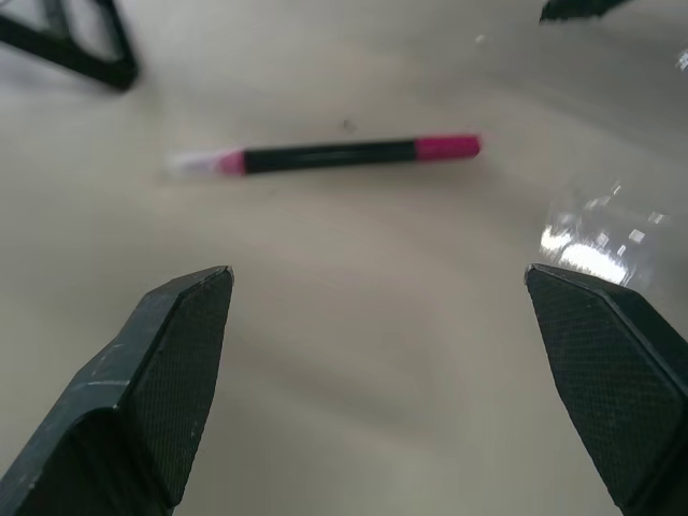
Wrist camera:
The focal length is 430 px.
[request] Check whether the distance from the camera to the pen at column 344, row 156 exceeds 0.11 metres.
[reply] Yes
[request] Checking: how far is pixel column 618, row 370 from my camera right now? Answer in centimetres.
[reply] 6.8 centimetres
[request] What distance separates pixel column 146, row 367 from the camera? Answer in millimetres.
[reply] 61 millimetres
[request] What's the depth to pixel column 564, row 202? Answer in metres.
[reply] 0.187 metres
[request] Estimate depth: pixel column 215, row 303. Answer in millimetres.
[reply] 89 millimetres
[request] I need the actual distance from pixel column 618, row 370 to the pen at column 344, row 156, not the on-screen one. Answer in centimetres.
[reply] 14.3 centimetres
